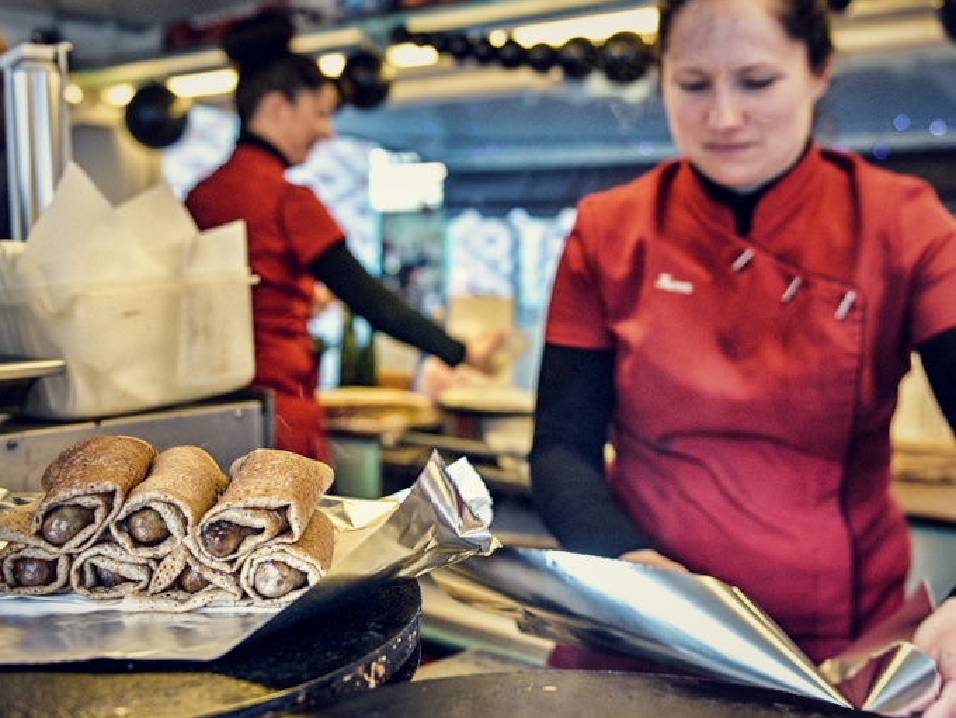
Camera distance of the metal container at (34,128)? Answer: 1.98 m
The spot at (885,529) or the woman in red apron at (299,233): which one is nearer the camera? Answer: The spot at (885,529)
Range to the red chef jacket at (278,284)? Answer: 2.64 m
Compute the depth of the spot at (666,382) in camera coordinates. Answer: 2.08 m
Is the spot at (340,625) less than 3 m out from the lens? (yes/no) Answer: Yes
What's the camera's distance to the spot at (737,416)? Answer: 2.04 m
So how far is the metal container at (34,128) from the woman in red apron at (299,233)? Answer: 0.71 m
